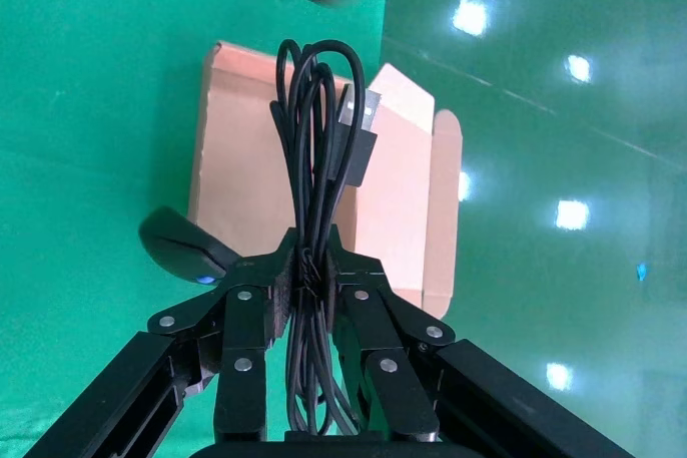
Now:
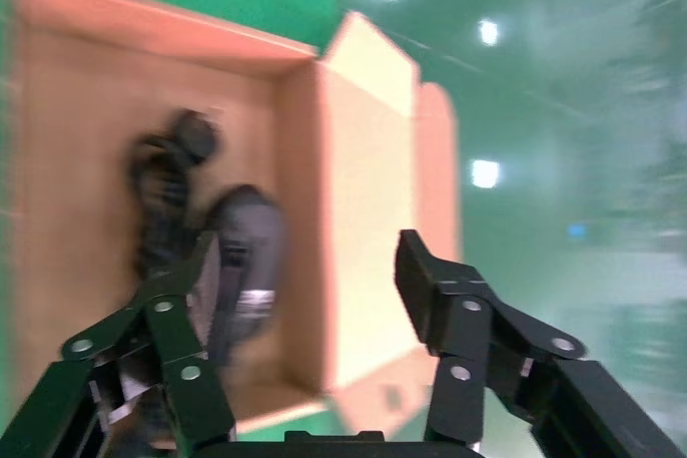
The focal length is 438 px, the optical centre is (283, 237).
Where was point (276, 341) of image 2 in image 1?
hidden
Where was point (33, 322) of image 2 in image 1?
[191, 211]
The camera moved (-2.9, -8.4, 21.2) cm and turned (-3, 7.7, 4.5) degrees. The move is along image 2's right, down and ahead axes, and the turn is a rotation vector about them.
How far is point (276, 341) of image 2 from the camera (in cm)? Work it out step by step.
In image 1: hidden, so can't triangulate
Estimated depth ~ 31.0 cm
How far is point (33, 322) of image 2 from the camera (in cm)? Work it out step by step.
In image 1: (191, 211)
Lens distortion: small
With the camera's turn undone = (191, 211) rotated by (3, -7.7, -4.5) degrees = (124, 196)
Disparity in y = 196 - 322 = -126 px
Pixels from centre = 196 - 237 = -41 px
Depth = (focal length * move down - pixels from centre * move ahead) / disparity = (438 * (-8.4) - (-41) * 21.2) / (-126) = (-3679.2 - (-869.2)) / (-126) = -2810 / (-126) = 22.3 cm
